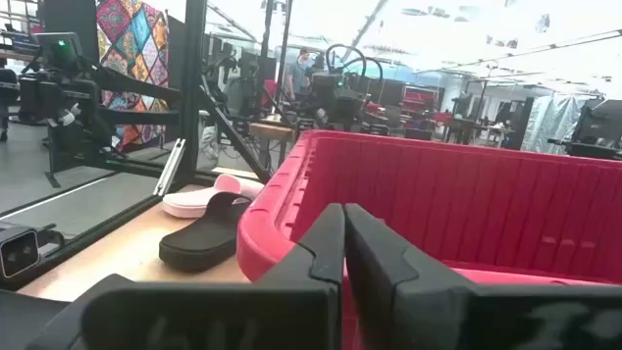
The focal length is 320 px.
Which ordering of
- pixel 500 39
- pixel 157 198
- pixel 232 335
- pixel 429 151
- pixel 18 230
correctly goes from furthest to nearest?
pixel 500 39 → pixel 157 198 → pixel 429 151 → pixel 18 230 → pixel 232 335

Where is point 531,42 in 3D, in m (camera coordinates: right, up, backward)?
(3.079, 1.850, -4.416)

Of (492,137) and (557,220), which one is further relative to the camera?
(492,137)

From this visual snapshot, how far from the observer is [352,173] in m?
0.528

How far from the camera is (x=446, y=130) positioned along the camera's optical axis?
482.5 centimetres

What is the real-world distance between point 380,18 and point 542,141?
2794mm

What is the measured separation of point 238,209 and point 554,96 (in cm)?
514.3

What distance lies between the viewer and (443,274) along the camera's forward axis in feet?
0.210

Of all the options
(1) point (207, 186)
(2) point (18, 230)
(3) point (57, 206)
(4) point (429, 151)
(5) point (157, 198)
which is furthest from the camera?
(3) point (57, 206)

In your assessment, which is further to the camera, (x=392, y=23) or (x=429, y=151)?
(x=392, y=23)

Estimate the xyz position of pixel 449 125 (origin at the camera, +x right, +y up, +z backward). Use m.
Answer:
(2.095, 0.755, -4.804)

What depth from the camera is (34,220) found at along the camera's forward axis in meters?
2.068

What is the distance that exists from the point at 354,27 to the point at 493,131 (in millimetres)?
2570

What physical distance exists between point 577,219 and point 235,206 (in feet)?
1.941

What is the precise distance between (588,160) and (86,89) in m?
0.984

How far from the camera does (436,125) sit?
15.862ft

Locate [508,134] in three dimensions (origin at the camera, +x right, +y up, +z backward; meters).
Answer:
(2.884, 0.586, -4.627)

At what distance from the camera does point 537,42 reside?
14.421 feet

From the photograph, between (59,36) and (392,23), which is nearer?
(59,36)

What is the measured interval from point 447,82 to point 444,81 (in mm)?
47

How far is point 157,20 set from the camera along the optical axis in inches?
132.61

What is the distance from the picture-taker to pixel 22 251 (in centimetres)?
36.4

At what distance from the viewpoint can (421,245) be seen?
552 mm
